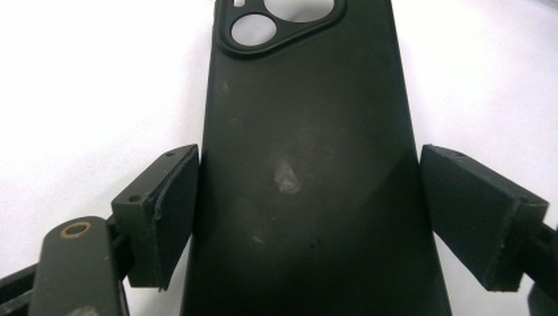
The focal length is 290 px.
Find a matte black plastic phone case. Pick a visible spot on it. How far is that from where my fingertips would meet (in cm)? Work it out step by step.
Where the fingertips would meet: at (304, 163), depth ≈ 11.2 cm
Matte black plastic phone case: at (312, 240), depth ≈ 8.3 cm
Ahead = object depth − fingertip depth = 8.3 − 11.2 = -2.9 cm
Right of the fingertips ≈ 0.0 cm
Down from the fingertips ≈ 2.2 cm
Distance = √(ahead² + right² + down²) = √((-2.9)² + 0.0² + 2.2²) = 3.6 cm
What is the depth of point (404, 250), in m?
0.082
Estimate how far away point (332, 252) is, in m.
0.082
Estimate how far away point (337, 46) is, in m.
0.107
